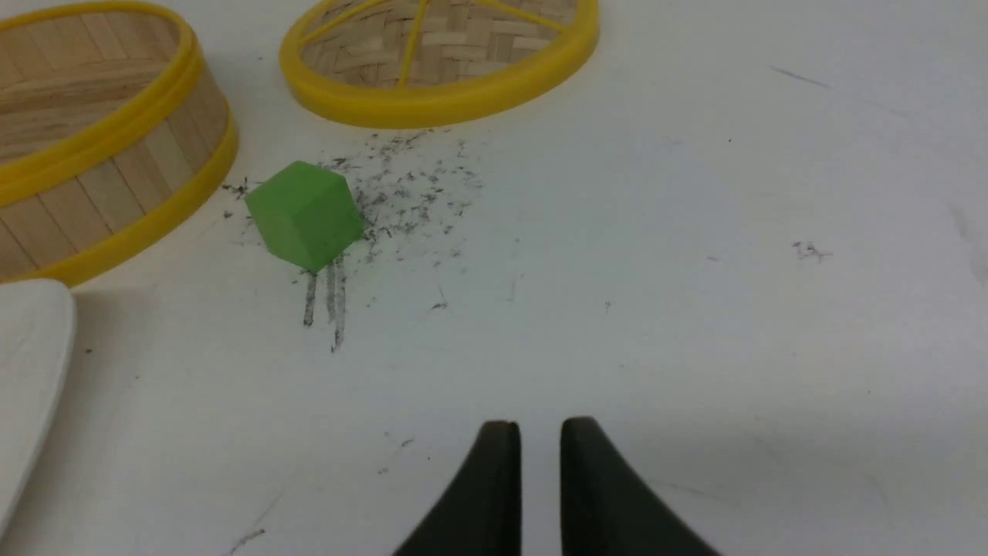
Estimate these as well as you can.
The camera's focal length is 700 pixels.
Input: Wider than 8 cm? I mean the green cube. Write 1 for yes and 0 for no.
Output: 0
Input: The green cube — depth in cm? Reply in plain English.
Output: The camera is 31.9 cm from the green cube.
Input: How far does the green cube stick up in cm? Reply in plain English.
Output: I'd say 3.5 cm.
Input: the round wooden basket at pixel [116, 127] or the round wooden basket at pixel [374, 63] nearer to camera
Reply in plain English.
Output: The round wooden basket at pixel [116, 127] is nearer the lens.
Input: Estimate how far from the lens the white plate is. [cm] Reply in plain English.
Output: About 30.4 cm.
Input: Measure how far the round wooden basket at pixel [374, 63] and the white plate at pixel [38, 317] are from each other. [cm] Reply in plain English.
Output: About 23.7 cm.
